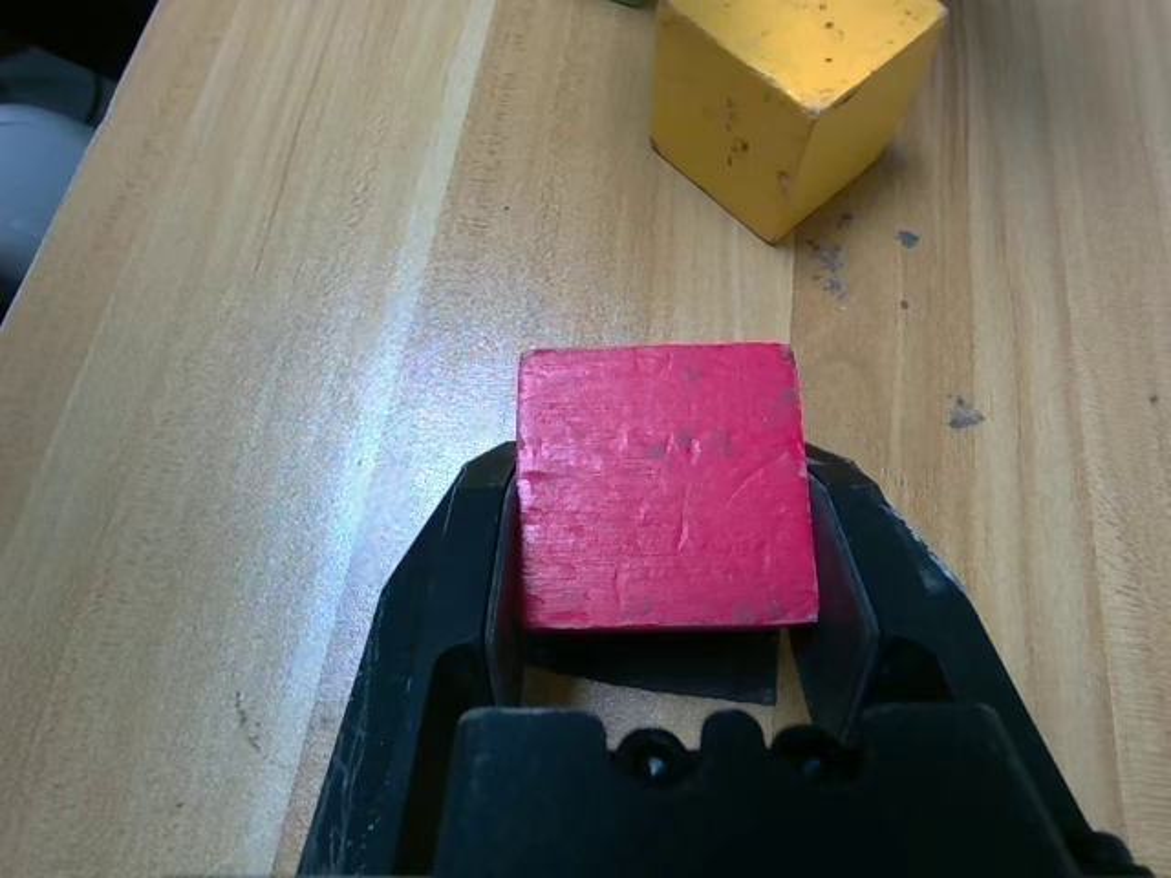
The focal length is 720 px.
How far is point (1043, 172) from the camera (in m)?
0.170
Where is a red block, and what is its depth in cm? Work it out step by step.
Location: (661, 485)
Endpoints: (517, 493), (806, 483)
Size in pixels = sqrt((806 - 517)^2 + (493 - 483)^2) = 289 px
True size: about 4.3 cm
Distance from the camera = focal length * true size / size in pixels = 720 * 4.3 / 289 = 10.7 cm
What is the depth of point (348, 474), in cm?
14.6
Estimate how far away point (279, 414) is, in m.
0.151
